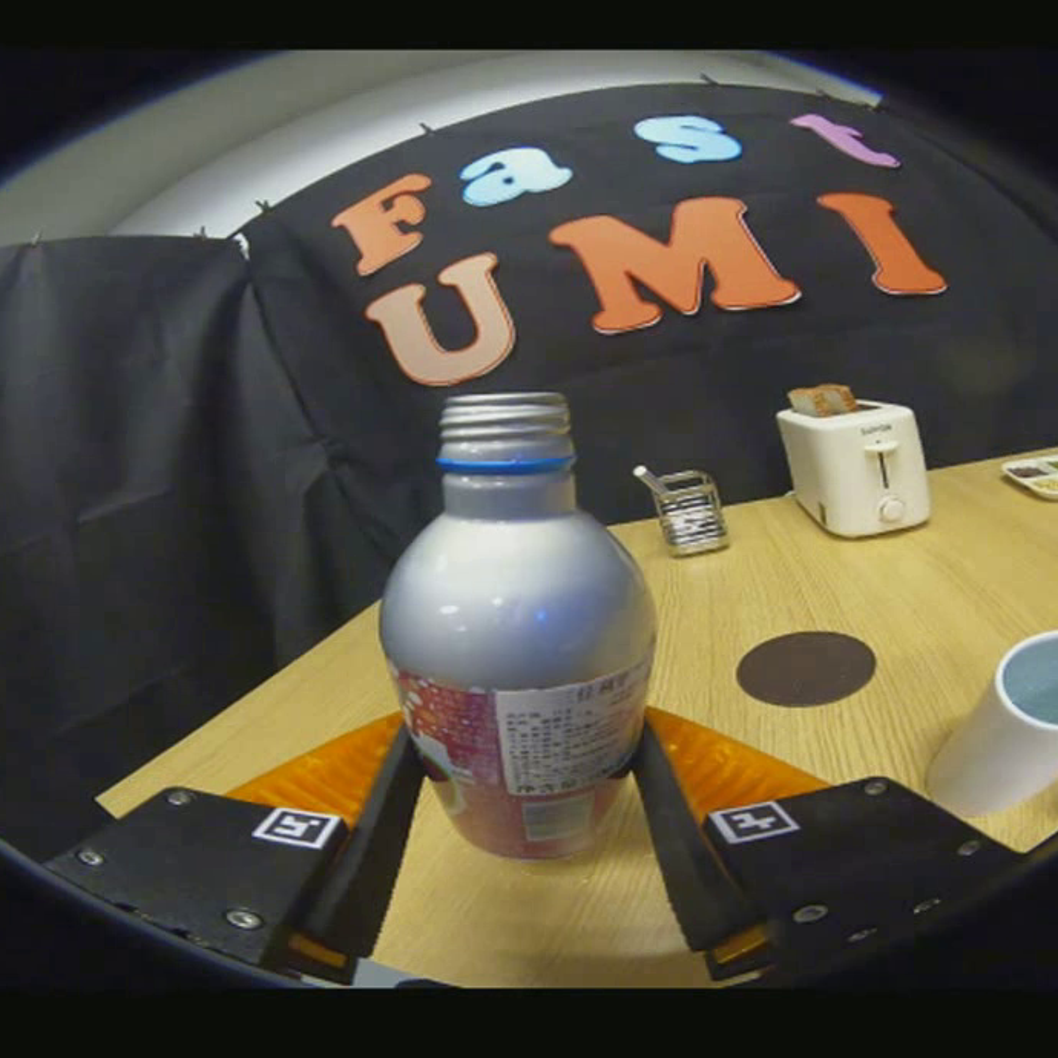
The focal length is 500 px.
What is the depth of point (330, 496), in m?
1.133
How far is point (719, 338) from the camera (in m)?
0.769
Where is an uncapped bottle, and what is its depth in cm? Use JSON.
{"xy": [519, 626], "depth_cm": 9.6}
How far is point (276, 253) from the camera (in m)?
1.010
